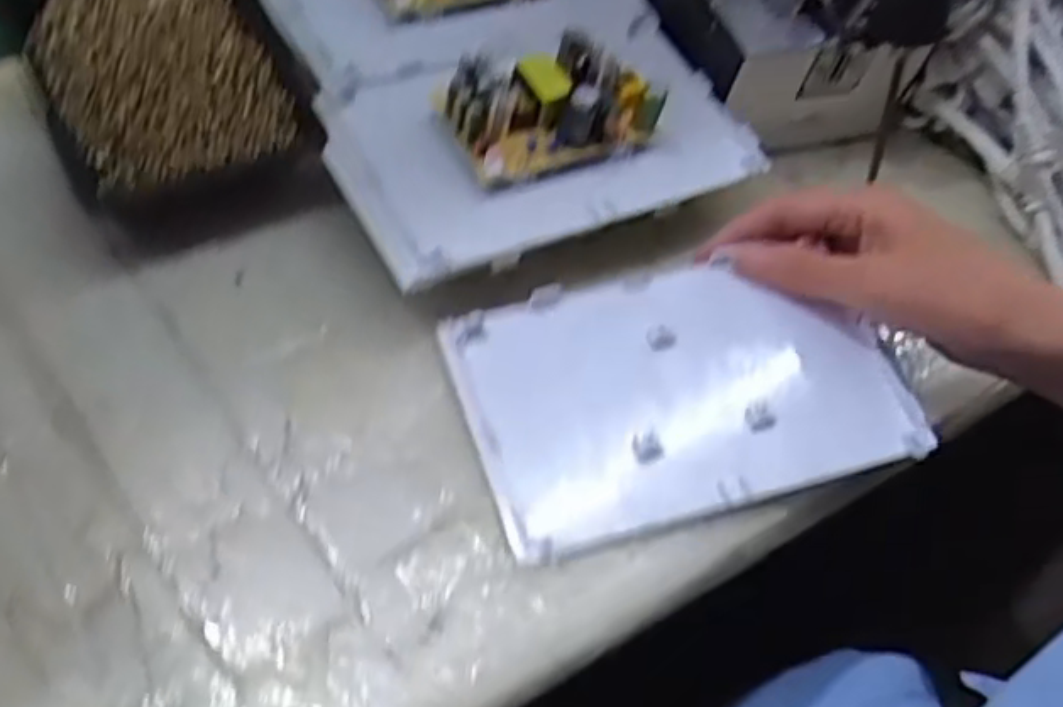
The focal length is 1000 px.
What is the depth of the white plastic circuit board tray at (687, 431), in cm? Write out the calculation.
Endpoints: (475, 447), (874, 332)
Actual span ≈ 18.9 cm
Span in pixels = √((874 − 475)² + (447 − 332)²) = 415 px
Distance from the camera = focal length × actual span ÷ span in pixels = 1000 × 18.9 ÷ 415 = 45.5 cm
